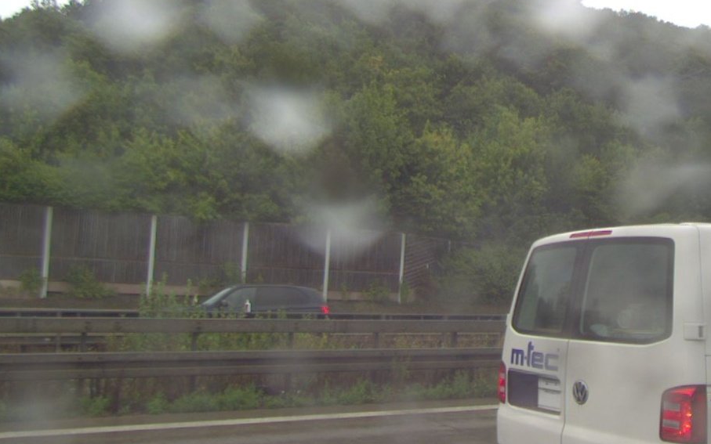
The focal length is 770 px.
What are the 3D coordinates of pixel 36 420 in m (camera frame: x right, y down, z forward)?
(-3.63, 2.22, 9.28)

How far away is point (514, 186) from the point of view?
149 ft

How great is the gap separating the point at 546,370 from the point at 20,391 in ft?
27.2

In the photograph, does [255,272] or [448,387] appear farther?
[255,272]

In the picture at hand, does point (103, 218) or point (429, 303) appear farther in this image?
point (103, 218)

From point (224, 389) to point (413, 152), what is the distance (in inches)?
1264

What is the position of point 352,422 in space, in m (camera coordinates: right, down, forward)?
(-0.04, 2.75, 10.90)

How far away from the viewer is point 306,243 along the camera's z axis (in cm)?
3742

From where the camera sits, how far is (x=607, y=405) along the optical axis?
3350mm

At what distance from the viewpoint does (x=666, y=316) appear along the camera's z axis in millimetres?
3580

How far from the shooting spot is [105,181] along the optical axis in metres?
34.5

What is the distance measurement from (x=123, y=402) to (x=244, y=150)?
28.8 m

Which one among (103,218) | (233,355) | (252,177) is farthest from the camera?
(252,177)

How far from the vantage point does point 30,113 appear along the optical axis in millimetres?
40508

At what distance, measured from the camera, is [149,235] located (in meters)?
34.7

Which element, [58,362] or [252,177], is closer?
[58,362]

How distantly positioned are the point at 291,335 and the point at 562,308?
880 cm

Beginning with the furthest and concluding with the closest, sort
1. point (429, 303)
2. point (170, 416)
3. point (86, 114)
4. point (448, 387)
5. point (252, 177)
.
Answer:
point (86, 114) > point (252, 177) > point (170, 416) > point (429, 303) > point (448, 387)

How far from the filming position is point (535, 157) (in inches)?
1784

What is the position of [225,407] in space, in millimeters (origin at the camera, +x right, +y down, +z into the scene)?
(-1647, 2296, 10031)

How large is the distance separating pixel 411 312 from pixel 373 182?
35.6 metres

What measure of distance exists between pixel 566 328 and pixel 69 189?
3233 cm

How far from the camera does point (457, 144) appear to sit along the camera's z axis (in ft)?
143
